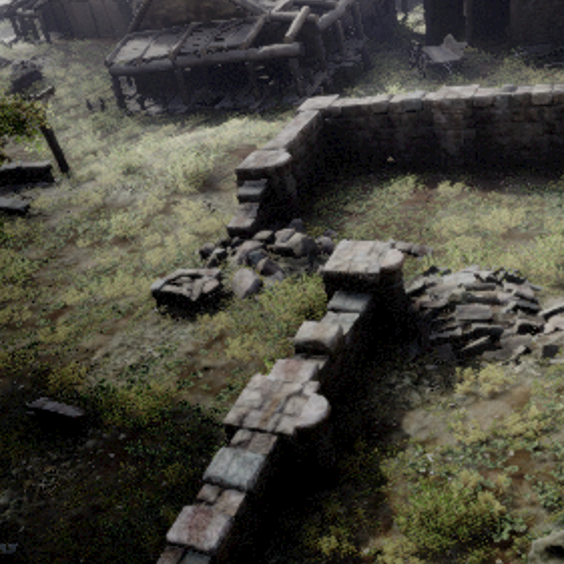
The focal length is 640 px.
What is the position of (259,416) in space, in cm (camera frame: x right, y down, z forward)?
(-37, 224, 1054)

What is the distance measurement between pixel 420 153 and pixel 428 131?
2.82ft

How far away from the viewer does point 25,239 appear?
21.4 m

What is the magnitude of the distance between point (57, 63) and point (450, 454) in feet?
135

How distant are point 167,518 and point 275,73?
26553 millimetres

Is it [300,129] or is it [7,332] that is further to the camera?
[300,129]

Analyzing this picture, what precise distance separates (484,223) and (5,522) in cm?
1388

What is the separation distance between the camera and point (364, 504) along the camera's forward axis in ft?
33.5

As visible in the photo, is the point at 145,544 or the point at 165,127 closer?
the point at 145,544

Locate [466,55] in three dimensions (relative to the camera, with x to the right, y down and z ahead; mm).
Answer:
(9621, -11743, 34099)

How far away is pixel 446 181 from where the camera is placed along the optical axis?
68.7 feet

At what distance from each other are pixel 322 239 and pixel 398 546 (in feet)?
33.9

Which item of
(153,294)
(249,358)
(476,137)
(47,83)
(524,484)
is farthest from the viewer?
(47,83)

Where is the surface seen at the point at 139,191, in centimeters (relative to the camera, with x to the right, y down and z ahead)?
(-522, -326, 2373)

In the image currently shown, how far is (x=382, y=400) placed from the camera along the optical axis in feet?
41.4

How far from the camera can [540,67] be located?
3117cm

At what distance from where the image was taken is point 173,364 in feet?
47.9

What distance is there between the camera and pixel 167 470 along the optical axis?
1180 centimetres

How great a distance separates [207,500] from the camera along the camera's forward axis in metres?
9.34

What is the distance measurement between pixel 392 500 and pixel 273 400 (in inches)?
99.1

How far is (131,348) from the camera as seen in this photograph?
15.4 meters

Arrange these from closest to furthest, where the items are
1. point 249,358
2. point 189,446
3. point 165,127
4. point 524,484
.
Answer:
point 524,484, point 189,446, point 249,358, point 165,127

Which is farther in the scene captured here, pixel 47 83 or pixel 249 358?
pixel 47 83
